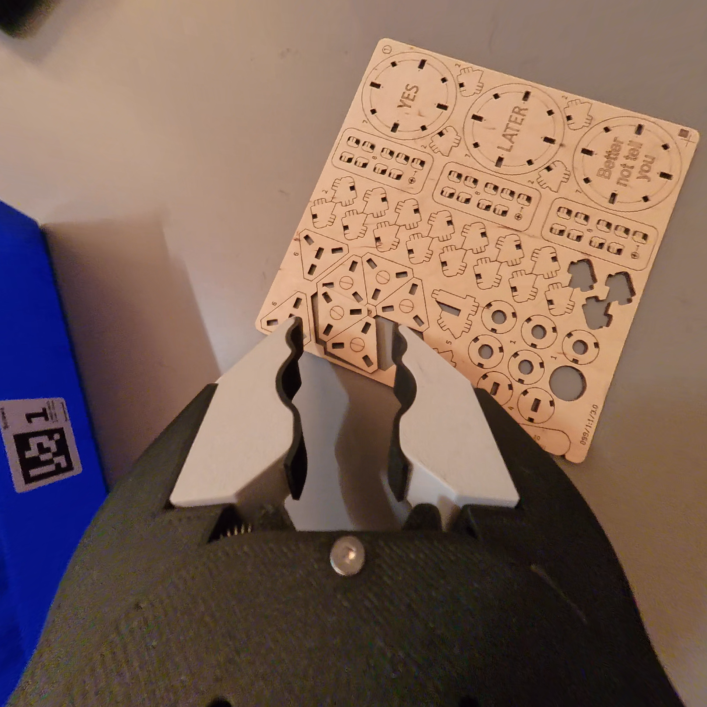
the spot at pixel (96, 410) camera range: 168 millimetres.
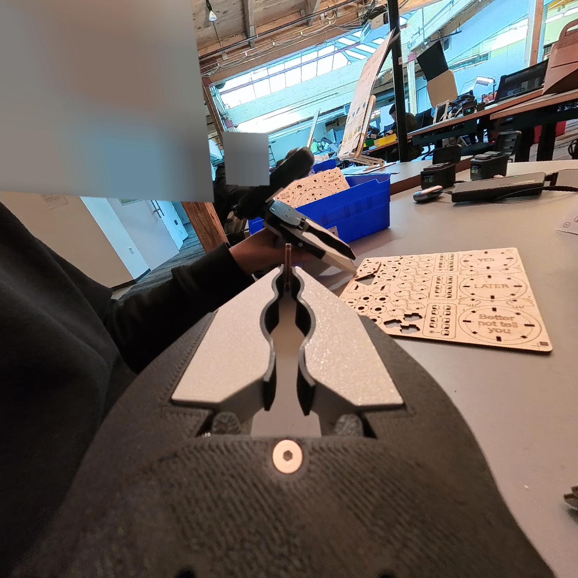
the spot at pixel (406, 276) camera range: 320 millimetres.
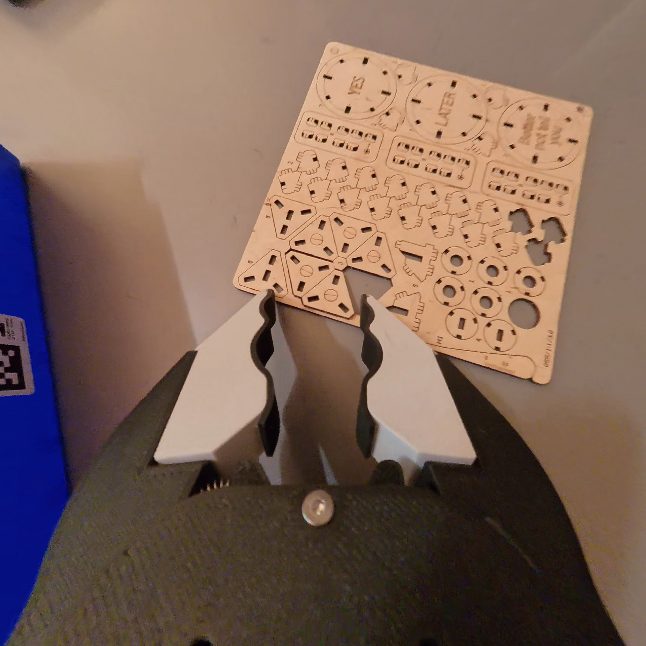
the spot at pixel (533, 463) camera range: 62 millimetres.
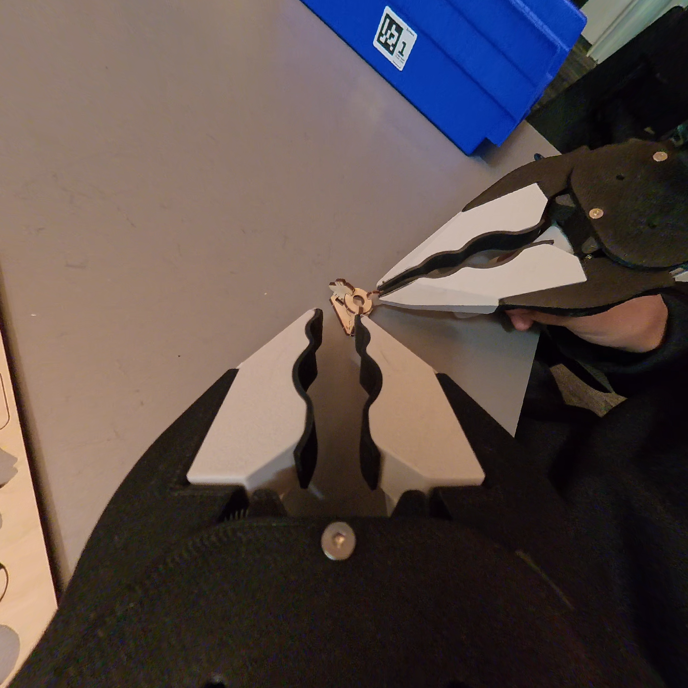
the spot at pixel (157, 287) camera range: 148 millimetres.
